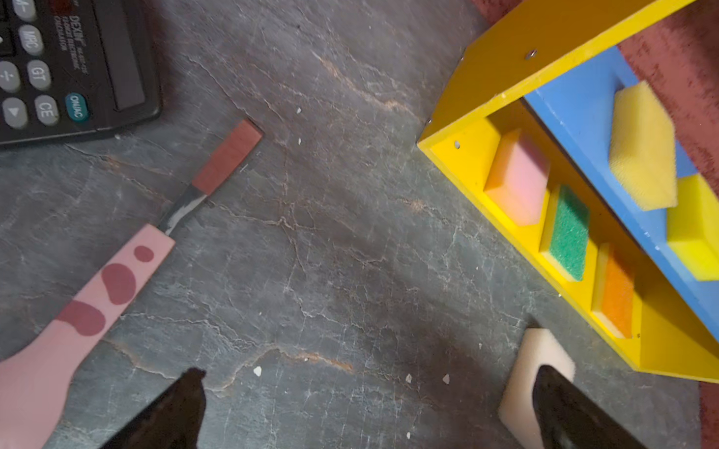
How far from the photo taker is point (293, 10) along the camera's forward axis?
32.7 centimetres

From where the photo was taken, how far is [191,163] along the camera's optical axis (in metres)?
0.26

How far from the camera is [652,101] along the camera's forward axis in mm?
325

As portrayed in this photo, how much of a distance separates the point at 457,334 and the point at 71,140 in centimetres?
36.5

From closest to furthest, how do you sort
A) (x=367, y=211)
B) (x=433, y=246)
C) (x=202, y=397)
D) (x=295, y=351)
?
(x=202, y=397)
(x=295, y=351)
(x=367, y=211)
(x=433, y=246)

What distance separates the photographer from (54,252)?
0.21 m

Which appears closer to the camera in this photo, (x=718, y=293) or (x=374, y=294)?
(x=374, y=294)

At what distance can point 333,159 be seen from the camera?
0.32 meters

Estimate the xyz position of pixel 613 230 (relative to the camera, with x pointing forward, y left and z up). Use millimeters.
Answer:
(565, -441, -8)

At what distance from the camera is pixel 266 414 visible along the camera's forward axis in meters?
0.26

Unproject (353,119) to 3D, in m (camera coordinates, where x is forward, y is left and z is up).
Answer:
(0.342, 0.006, 0.104)

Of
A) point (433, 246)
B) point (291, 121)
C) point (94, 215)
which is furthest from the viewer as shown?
point (433, 246)

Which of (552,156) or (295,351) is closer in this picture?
(295,351)

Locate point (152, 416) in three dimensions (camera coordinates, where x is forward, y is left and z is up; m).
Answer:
(0.080, 0.047, -0.040)

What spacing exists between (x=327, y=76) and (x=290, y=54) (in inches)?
1.61

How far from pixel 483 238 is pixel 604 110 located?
18.1 centimetres

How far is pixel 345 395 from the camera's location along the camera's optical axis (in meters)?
0.29

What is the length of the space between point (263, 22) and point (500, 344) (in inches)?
16.25

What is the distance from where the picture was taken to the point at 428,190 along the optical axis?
1.243ft

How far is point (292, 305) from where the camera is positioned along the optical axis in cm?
28.1

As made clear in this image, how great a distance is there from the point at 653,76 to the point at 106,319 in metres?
0.70

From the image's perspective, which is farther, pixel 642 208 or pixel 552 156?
pixel 552 156

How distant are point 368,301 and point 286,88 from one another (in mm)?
203
